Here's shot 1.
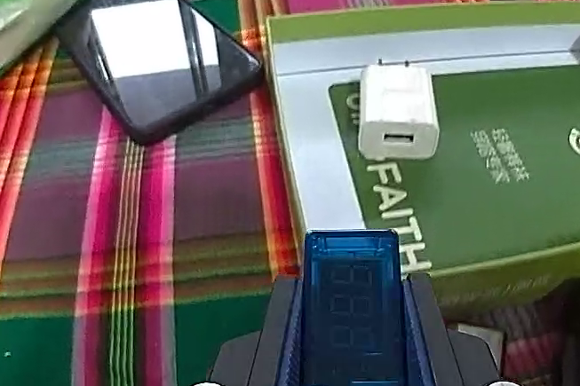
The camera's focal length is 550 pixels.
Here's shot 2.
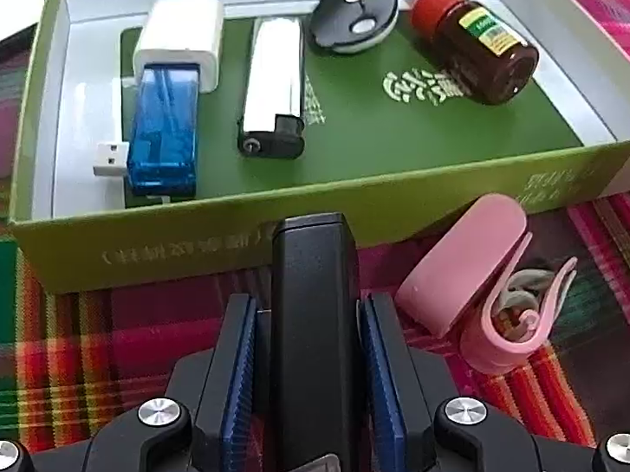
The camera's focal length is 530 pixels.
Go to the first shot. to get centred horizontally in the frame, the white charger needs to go left.
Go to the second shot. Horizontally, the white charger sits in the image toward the left.
